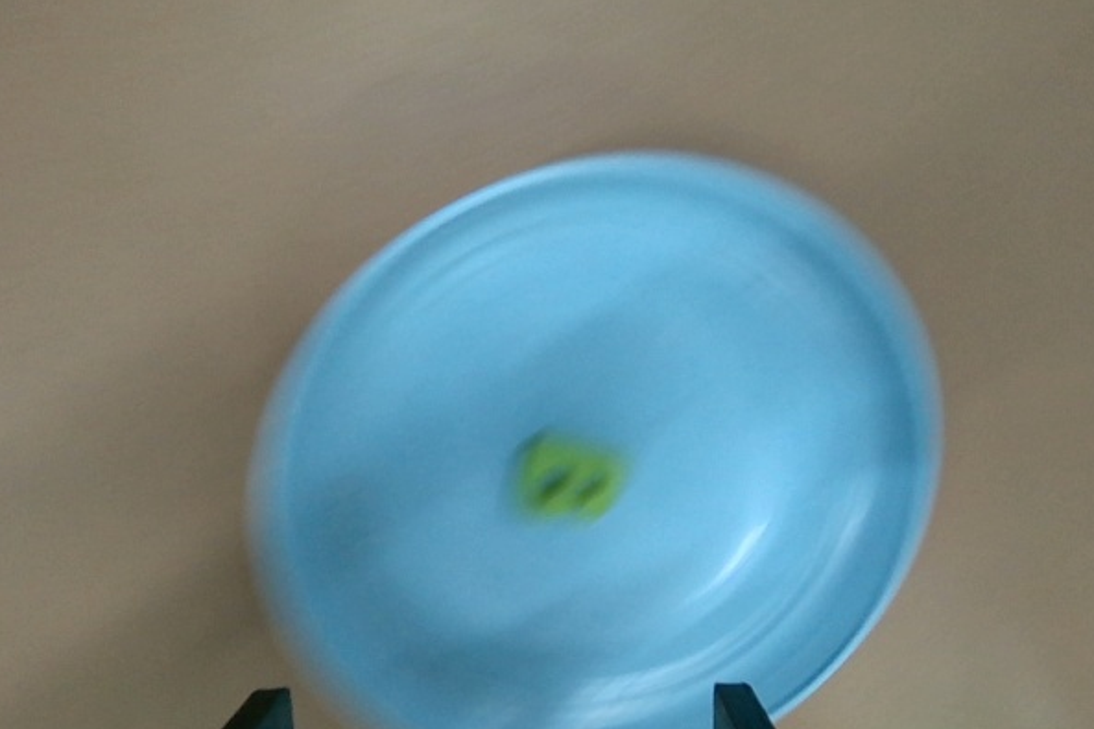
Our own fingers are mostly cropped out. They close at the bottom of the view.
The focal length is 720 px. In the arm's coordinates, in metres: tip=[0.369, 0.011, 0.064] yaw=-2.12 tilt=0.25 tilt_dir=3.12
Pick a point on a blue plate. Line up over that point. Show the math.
Blue plate: pixel (666, 316)
Going straight down, the gripper lands at: (485, 553)
Offset right in the image ≈ 0.056 m
Offset up in the image ≈ 0.074 m
Image right, in the arm's axes = (cos(yaw), sin(yaw)) = (cos(-2.12), sin(-2.12)) = (-0.522, -0.853)
Image up, in the arm's axes = (-sin(yaw), cos(yaw)) = (0.853, -0.522)
Move = offset right × image right + offset up × image up = 0.056 × (-0.522, -0.853) + 0.074 × (0.853, -0.522) = (0.034, -0.086) m
New position = tip + move = (0.369, 0.011) + (0.034, -0.086) = (0.403, -0.075) m
Length of the move = √(0.034² + (-0.086)²) = 0.092 m
Lined up before moving (within 0.02 m)? 0.092 ≥ 0.02, so no
